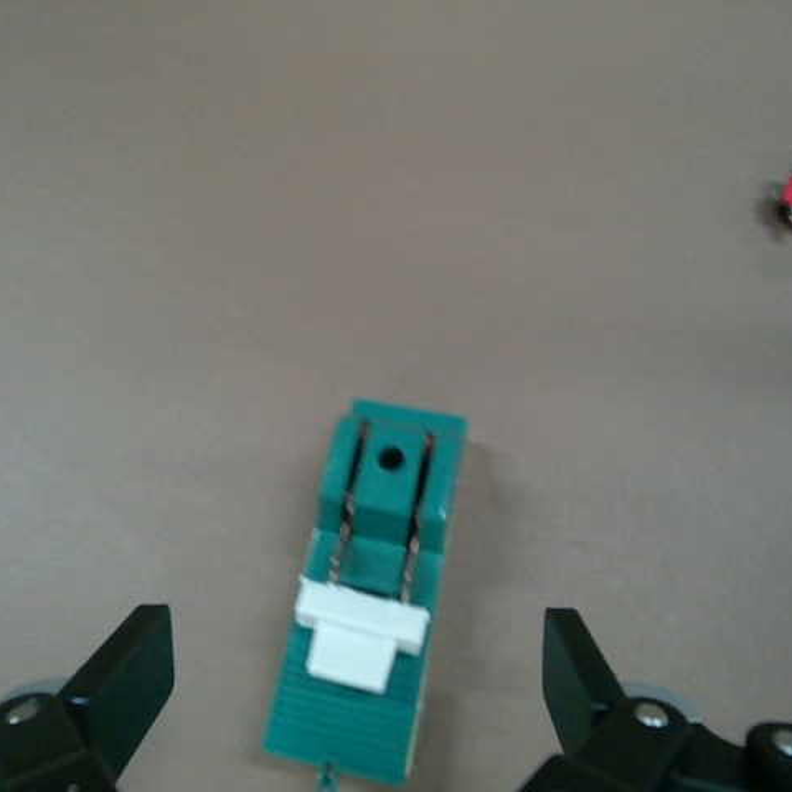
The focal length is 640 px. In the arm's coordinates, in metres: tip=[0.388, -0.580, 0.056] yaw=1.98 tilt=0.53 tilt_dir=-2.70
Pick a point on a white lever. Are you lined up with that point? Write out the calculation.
White lever: at (357, 636)
Where the gripper would land: (364, 650)
Offset right in the image ≈ -0.002 m
Offset up in the image ≈ 0.004 m
Image right, in the arm's axes = (cos(yaw), sin(yaw)) = (cos(1.98), sin(1.98)) = (-0.398, 0.917)
Image up, in the arm's axes = (-sin(yaw), cos(yaw)) = (-0.917, -0.398)
Move = offset right · image right + offset up · image up = -0.002 · (-0.398, 0.917) + 0.004 · (-0.917, -0.398) = (-0.003, -0.003) m
New position = tip + move = (0.388, -0.580) + (-0.003, -0.003) = (0.385, -0.583) m
Distance to move = √((-0.003)² + (-0.003)²) = 0.004 m
Lined up (within 0.02 m)? 0.004 < 0.02, so yes
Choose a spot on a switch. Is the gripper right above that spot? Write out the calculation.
Switch: at (390, 495)
Where the gripper would land: (364, 650)
Offset right in the image ≈ 0.008 m
Offset up in the image ≈ 0.044 m
Image right, in the arm's axes = (cos(yaw), sin(yaw)) = (cos(1.98), sin(1.98)) = (-0.398, 0.917)
Image up, in the arm's axes = (-sin(yaw), cos(yaw)) = (-0.917, -0.398)
Move = offset right · image right + offset up · image up = 0.008 · (-0.398, 0.917) + 0.044 · (-0.917, -0.398) = (-0.044, -0.010) m
New position = tip + move = (0.388, -0.580) + (-0.044, -0.010) = (0.344, -0.590) m
Distance to move = √((-0.044)² + (-0.010)²) = 0.045 m
Lined up (within 0.02 m)? 0.045 ≥ 0.02, so no
